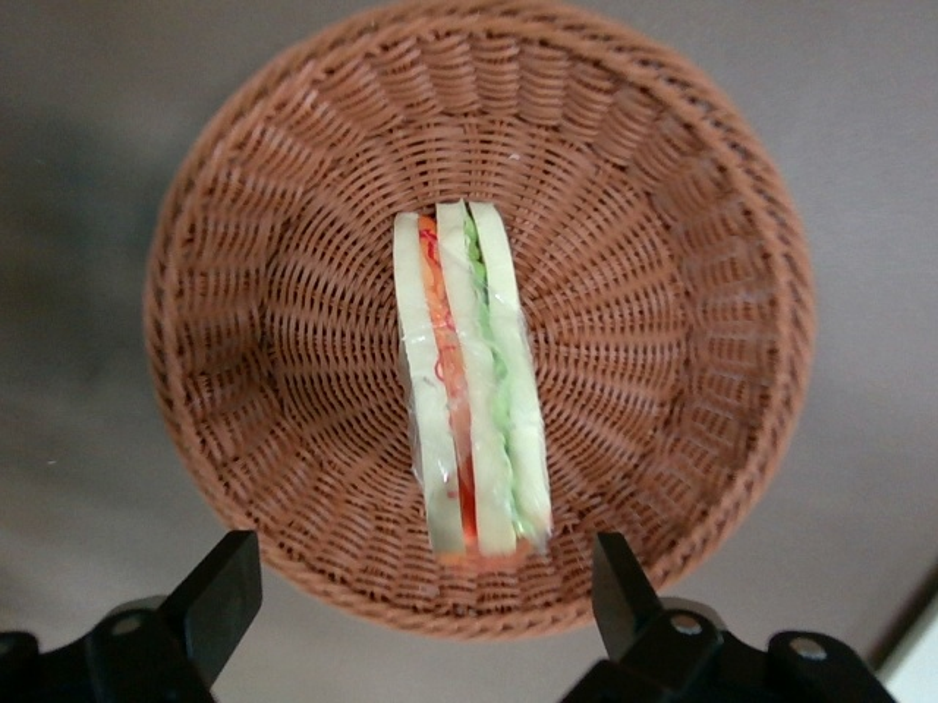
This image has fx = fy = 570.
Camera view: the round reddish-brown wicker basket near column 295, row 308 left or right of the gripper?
left

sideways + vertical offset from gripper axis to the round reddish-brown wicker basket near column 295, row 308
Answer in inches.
left 3.0, up 2.2

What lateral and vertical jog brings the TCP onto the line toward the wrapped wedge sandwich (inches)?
right 0.4, up 1.4

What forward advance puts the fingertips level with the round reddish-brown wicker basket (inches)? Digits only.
5.4

